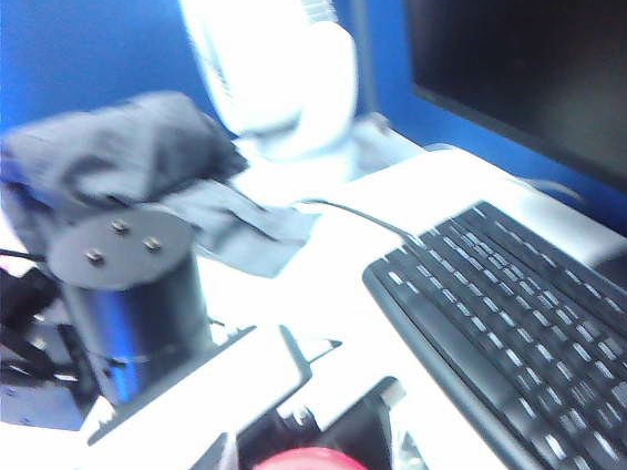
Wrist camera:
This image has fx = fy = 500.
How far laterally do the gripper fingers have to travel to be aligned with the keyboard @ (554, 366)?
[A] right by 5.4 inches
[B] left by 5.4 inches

[A]

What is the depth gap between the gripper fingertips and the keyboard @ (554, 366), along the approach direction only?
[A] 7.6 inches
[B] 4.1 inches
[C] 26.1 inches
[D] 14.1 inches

[A]

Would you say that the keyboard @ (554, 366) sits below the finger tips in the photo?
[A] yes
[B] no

[B]

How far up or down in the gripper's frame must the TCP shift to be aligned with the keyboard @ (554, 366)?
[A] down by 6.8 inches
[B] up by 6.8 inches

[A]

